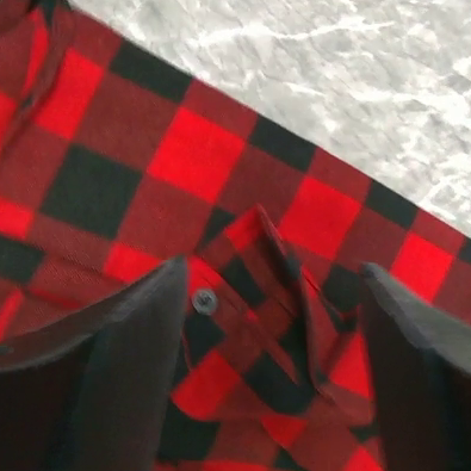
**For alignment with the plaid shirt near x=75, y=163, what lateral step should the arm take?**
10.1 centimeters left or so.

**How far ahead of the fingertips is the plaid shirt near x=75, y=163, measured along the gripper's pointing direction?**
The plaid shirt near x=75, y=163: 8.2 centimeters.

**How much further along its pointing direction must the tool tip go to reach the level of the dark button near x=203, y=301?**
Something like 3.6 centimeters.

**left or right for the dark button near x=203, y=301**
From what I can see, left.

